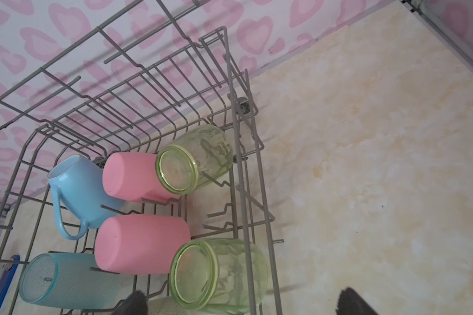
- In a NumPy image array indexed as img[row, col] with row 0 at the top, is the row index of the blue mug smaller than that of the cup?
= yes
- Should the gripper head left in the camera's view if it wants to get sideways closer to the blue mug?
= yes
